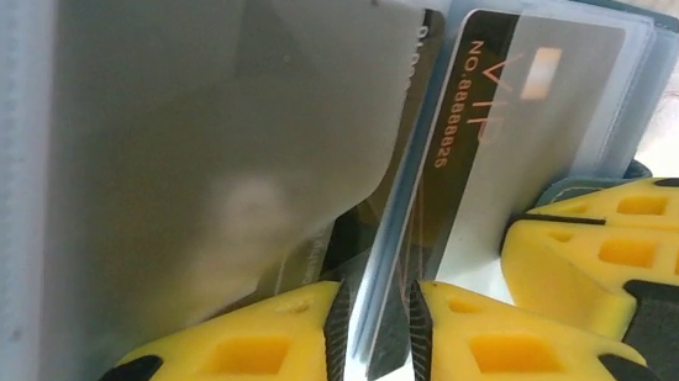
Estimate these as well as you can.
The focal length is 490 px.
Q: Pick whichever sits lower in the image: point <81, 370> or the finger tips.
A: Point <81, 370>
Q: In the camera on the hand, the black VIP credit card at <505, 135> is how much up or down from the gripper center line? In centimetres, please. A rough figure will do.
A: Up by 3 centimetres
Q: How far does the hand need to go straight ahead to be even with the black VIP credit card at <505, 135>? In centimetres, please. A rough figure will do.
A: 2 centimetres
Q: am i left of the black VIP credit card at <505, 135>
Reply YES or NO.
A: YES
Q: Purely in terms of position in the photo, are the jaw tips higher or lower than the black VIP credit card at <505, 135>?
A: Lower
